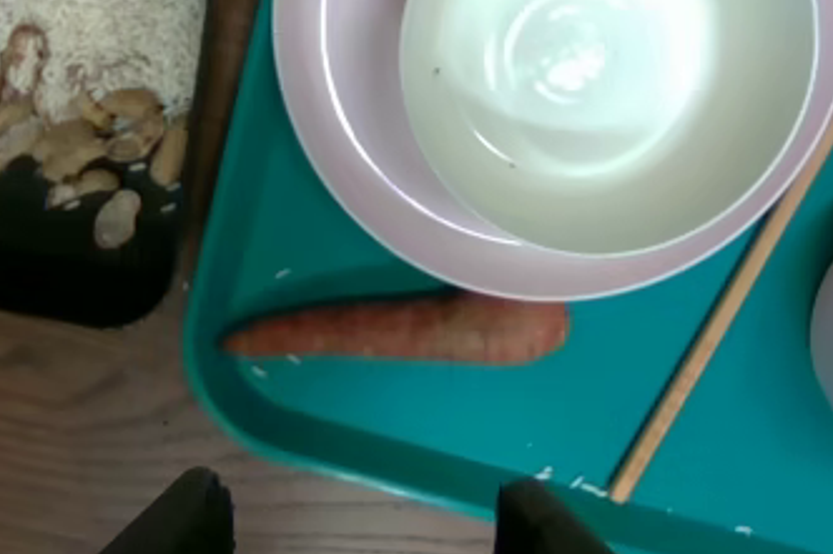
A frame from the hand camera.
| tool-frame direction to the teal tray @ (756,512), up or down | down |
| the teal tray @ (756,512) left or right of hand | right |
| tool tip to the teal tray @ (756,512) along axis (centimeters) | 16.6 |
